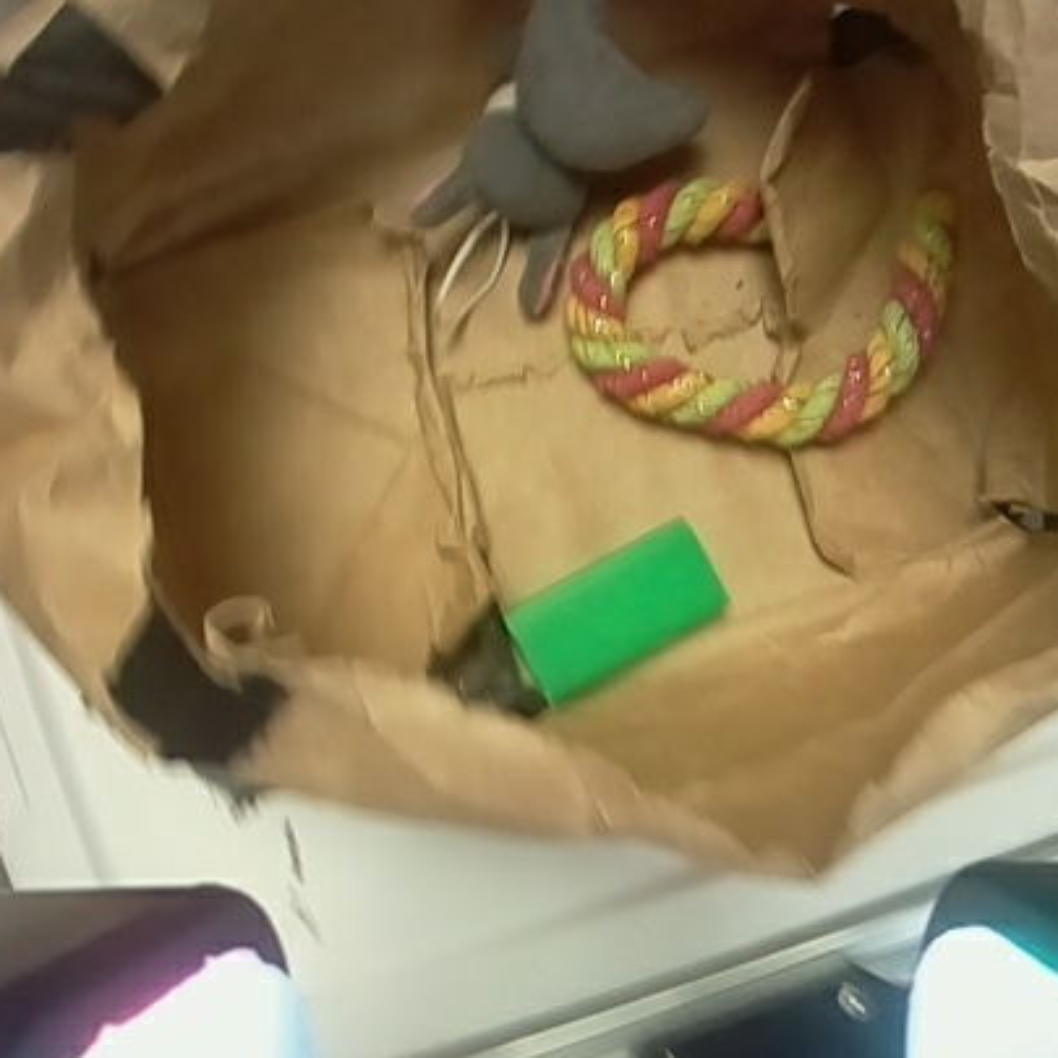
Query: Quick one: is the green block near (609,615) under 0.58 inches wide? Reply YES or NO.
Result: NO
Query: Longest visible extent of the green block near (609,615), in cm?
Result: Approximately 6.1 centimetres.
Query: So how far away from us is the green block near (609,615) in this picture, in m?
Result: Somewhere near 0.251 metres.
